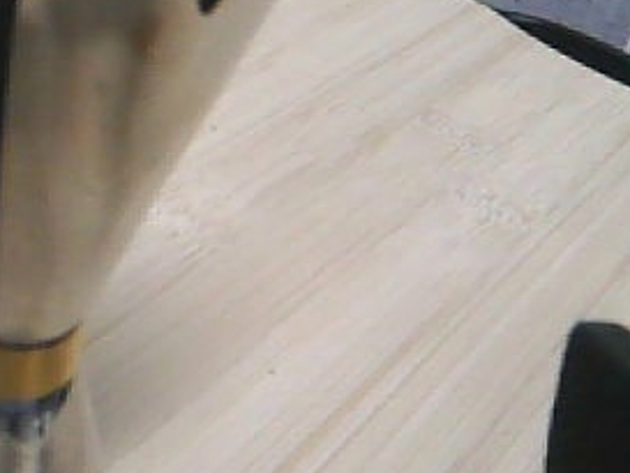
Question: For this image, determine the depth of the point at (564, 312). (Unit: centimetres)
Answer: 24.2

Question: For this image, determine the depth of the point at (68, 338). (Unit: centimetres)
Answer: 12.4

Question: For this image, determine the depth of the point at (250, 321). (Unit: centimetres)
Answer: 21.8

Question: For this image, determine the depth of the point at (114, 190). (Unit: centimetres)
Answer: 10.3

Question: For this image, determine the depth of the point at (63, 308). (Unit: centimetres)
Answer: 11.7

